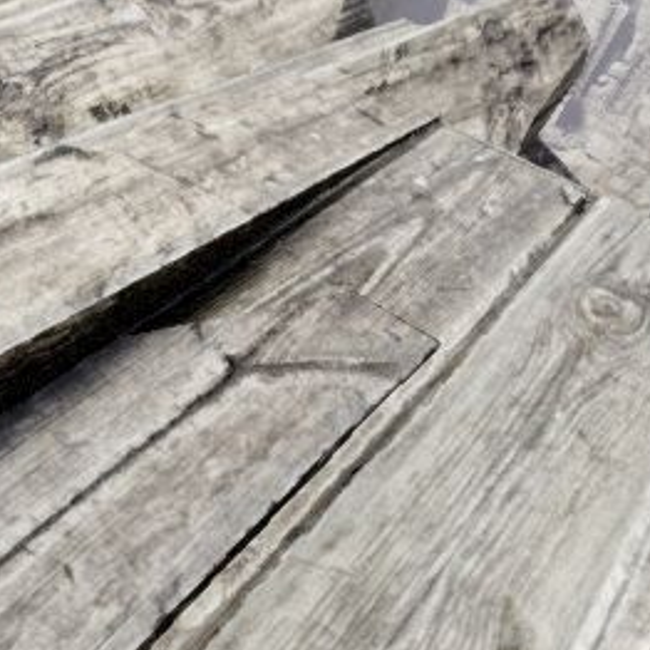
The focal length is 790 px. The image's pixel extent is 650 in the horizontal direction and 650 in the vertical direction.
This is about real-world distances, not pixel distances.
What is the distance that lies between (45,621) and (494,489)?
0.94 meters

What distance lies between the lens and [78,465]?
58.9 inches

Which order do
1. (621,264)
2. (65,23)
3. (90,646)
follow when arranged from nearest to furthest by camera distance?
(90,646) → (621,264) → (65,23)

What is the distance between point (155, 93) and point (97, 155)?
71 centimetres

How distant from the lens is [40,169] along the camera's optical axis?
2.05 m

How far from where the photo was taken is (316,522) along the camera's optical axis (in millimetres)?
1534

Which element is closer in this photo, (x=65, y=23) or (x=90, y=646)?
(x=90, y=646)

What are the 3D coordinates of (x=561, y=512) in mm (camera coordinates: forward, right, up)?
(1673, 498, -402)

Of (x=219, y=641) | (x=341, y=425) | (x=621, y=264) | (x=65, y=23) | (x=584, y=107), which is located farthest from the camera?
(x=584, y=107)

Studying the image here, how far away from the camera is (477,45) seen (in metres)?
3.03

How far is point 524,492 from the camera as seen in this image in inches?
66.7

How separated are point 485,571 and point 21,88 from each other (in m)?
2.03

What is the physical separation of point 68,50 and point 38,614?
2.03 m

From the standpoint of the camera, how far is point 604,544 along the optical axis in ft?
5.34

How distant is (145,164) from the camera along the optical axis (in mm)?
2181

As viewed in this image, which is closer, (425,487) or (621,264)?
(425,487)

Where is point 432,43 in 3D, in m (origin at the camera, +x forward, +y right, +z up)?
(3.00, 0.38, 1.01)

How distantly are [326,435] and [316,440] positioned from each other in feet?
0.09

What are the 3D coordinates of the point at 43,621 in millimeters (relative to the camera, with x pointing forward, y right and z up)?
(1239, -461, -486)

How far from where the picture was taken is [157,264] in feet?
6.08

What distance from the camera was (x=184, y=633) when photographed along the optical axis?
1.31 metres

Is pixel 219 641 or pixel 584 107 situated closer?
pixel 219 641

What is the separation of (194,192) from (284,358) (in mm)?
592
